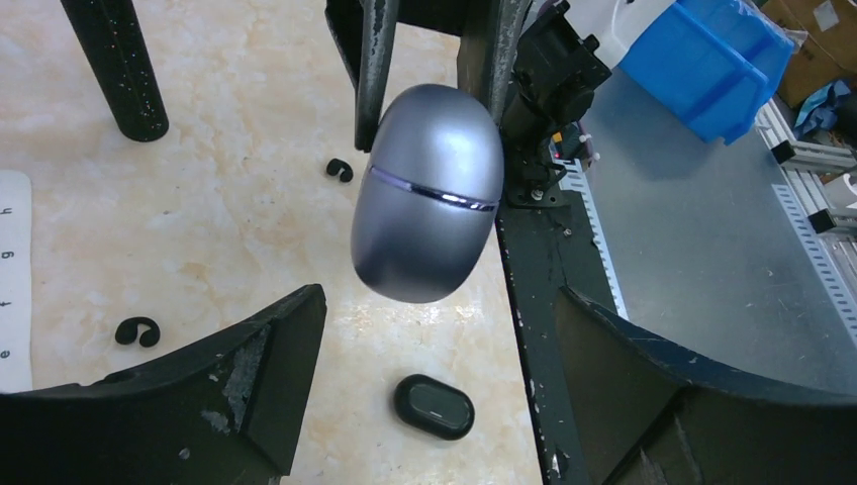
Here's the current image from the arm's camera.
Question: How distant is the grey metallic egg-shaped charging case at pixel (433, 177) from the gripper fingertips?
Answer: Roughly 3.1 inches.

Question: How far ahead, along the approach direction, is the black earbud at pixel (126, 332) from the gripper fingers?
Answer: About 2.6 inches along the axis.

Question: In which lateral direction, left or right, does the black earbud at pixel (126, 332) sit relative to the gripper?
Answer: Left, no doubt.

